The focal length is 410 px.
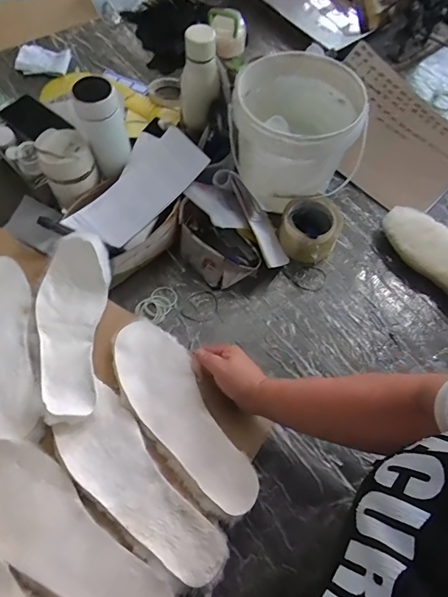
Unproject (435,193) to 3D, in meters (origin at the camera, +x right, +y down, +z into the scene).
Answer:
(0.451, -0.224, 0.874)

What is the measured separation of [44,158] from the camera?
636mm

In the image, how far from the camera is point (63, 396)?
20.12 inches

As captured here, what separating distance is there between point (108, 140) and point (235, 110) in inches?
8.19

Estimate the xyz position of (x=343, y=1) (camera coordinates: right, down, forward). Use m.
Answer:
(0.299, -0.746, 1.030)

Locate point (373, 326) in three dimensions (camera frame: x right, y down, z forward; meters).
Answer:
(0.250, 0.046, 0.687)

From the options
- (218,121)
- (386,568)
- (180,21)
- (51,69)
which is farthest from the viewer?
(180,21)

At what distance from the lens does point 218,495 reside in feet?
1.613

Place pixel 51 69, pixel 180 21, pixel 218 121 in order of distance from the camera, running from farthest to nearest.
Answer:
pixel 180 21 → pixel 51 69 → pixel 218 121

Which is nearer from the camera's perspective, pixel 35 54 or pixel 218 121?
pixel 218 121

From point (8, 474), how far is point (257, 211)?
1.707 ft

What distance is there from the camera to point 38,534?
1.492 feet

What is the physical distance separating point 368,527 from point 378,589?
0.159ft

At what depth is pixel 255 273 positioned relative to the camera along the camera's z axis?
0.688 metres

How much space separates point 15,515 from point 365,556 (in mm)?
378

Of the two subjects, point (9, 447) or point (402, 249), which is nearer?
point (9, 447)

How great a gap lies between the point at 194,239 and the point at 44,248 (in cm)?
27.3

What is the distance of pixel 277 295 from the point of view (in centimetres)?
71.3

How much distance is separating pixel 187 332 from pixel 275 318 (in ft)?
0.492

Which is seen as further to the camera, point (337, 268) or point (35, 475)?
point (337, 268)

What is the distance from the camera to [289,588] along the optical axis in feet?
1.664

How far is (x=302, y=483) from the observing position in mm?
571

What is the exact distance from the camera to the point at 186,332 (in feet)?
2.224
